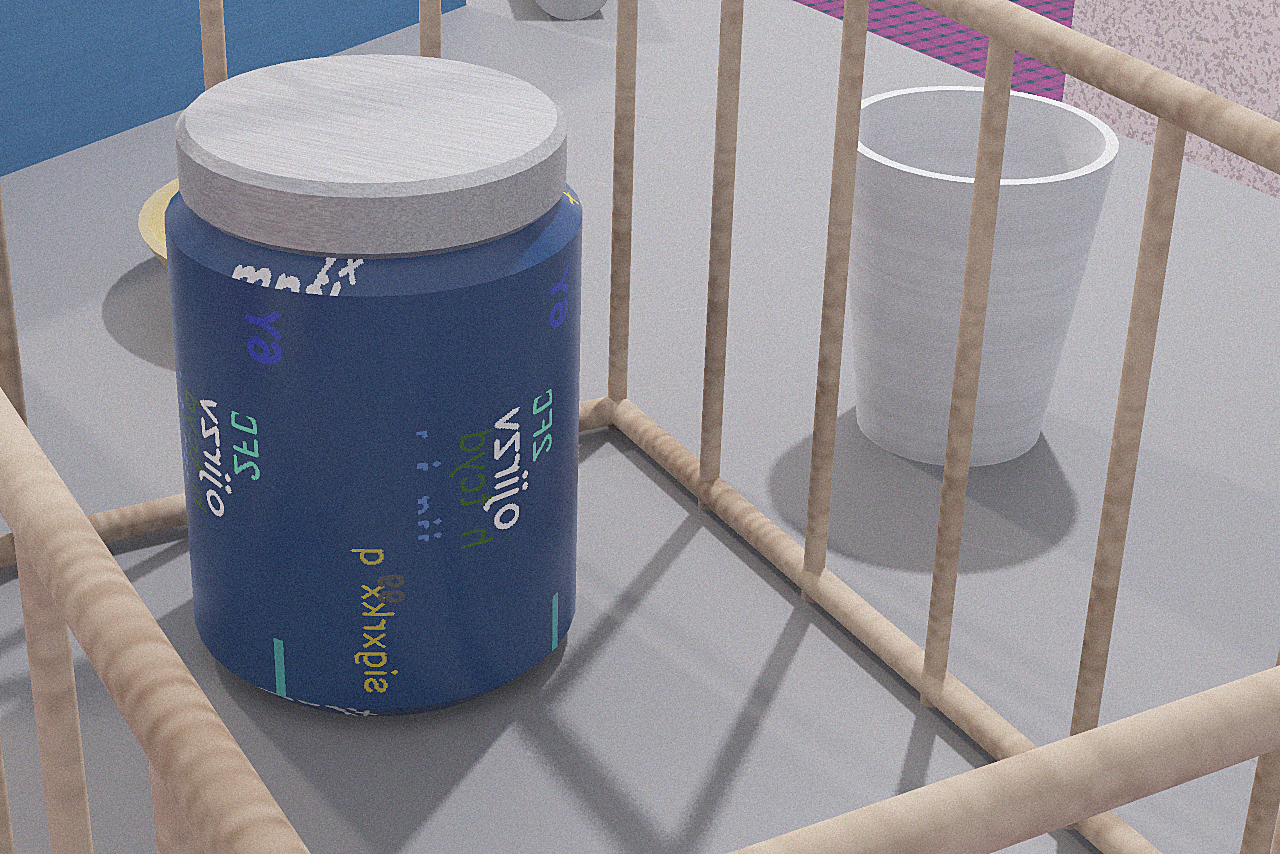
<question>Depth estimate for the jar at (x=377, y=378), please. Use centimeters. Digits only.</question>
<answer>41.7</answer>
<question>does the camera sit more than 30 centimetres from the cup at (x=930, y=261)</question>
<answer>Yes.</answer>
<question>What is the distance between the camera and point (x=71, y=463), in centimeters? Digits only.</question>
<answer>55.0</answer>
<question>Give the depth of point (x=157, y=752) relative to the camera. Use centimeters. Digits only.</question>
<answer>20.1</answer>
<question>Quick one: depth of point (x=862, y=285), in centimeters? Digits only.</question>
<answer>55.0</answer>
